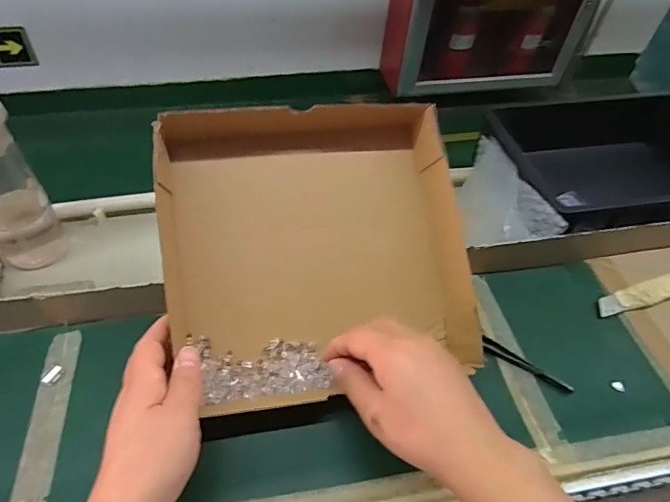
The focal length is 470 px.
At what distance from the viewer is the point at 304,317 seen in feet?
1.347

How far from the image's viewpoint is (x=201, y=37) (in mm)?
2360

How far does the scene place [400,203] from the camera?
16.52 inches

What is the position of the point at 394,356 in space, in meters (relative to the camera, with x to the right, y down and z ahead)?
(0.037, 0.067, 0.301)

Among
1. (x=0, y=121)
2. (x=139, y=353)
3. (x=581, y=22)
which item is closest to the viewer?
(x=139, y=353)

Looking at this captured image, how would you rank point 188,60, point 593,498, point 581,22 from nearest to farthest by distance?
point 593,498 < point 581,22 < point 188,60

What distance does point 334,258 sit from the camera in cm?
41.7

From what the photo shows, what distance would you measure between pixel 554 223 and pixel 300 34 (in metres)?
2.054

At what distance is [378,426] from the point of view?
297 millimetres

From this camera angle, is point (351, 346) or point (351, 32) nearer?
point (351, 346)

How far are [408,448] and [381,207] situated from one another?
0.207m

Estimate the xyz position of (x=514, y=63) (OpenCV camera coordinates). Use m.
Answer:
(0.760, -0.800, 2.076)

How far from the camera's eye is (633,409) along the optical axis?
0.402m

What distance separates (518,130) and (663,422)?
577mm

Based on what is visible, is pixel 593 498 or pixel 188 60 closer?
pixel 593 498

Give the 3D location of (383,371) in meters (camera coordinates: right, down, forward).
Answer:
(0.030, 0.077, 0.303)

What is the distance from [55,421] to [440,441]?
288 mm

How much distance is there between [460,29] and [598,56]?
96.1 centimetres

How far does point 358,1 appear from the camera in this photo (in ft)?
6.862

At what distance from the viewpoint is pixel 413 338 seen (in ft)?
1.045

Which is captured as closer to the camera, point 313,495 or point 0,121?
point 313,495

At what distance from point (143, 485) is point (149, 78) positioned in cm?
248.2

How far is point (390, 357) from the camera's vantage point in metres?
0.302
